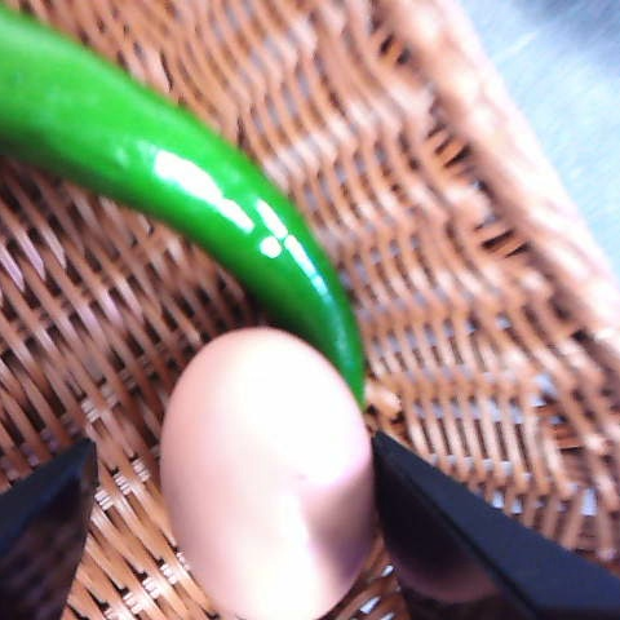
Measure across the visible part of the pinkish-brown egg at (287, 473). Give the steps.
Physical size ≈ 4.1 cm
Edges: (160, 473), (373, 473)
Size in pixels = 373 - 160 = 213 px
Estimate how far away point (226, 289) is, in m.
0.15
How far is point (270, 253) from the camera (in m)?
0.12
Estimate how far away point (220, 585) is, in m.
0.11
